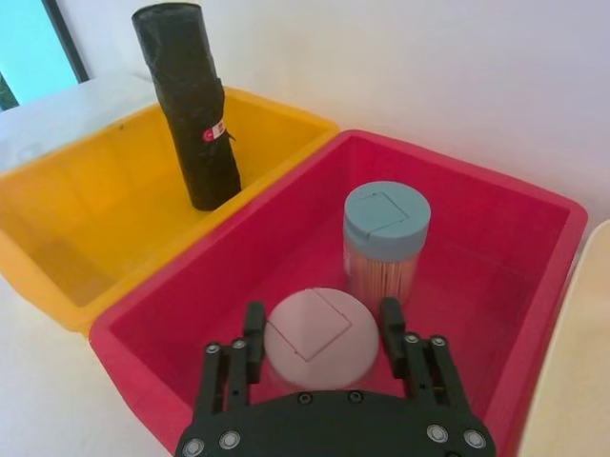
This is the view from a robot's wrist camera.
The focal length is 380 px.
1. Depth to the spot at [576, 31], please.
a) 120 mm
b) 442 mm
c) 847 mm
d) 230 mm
d) 230 mm
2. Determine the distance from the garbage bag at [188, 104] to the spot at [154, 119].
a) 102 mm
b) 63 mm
a) 102 mm
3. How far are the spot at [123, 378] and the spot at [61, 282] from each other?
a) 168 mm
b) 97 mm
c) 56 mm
a) 168 mm
